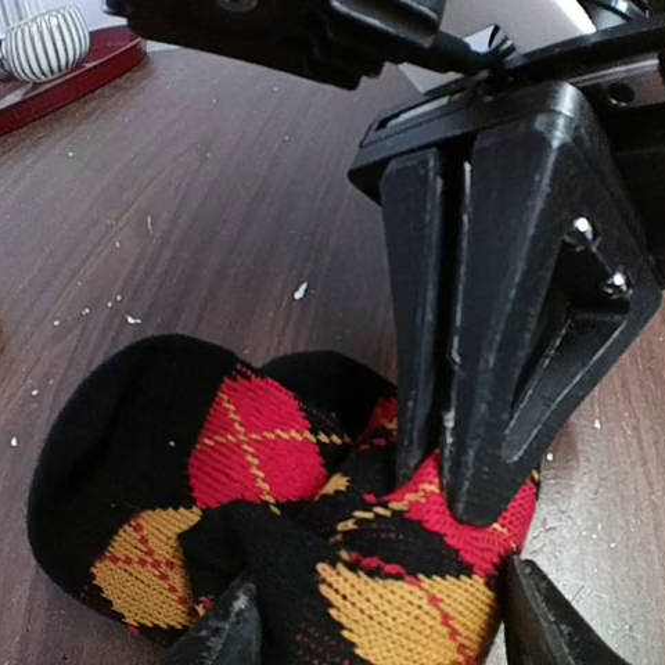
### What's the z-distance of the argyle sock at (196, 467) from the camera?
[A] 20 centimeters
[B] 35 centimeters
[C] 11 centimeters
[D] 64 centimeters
C

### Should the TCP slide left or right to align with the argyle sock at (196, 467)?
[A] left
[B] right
A

